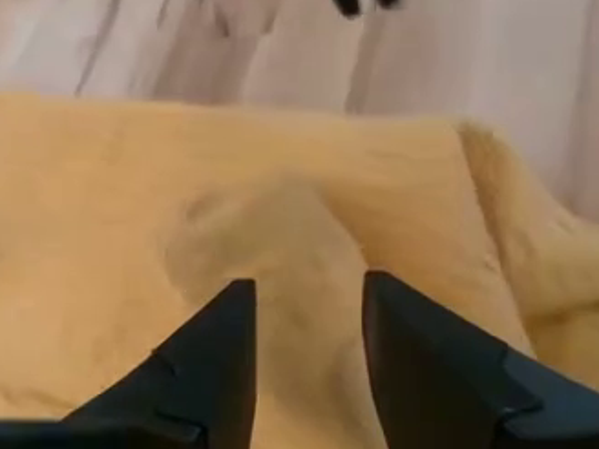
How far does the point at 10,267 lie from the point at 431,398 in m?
0.208

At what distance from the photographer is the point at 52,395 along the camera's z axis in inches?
7.94

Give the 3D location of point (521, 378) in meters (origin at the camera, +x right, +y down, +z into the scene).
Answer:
(0.025, 0.018, 0.070)

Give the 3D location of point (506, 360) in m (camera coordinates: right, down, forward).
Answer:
(0.025, 0.017, 0.075)

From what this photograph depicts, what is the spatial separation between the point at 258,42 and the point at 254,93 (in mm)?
32

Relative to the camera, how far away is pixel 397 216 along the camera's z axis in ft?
0.550

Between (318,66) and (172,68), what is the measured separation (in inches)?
3.12

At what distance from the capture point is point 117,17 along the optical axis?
1.064 feet

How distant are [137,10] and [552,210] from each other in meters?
0.250

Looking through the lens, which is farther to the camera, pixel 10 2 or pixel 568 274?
pixel 10 2

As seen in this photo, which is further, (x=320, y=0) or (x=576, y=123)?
(x=320, y=0)

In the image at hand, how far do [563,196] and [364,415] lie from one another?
0.310 ft

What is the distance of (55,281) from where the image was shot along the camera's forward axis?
22.4 centimetres

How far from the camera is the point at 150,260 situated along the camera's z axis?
213mm

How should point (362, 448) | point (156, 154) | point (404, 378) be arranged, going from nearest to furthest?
point (404, 378), point (362, 448), point (156, 154)

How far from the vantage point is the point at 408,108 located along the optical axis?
0.219 meters

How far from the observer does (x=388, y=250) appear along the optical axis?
164mm

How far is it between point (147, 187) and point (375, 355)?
0.509 feet

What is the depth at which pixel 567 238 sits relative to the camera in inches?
6.30

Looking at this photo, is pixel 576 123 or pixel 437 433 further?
pixel 576 123

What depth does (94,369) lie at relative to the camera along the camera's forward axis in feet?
0.657

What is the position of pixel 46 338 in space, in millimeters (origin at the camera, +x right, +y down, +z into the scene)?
(-94, 42, 212)

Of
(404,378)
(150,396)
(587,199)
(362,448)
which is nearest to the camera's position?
(150,396)
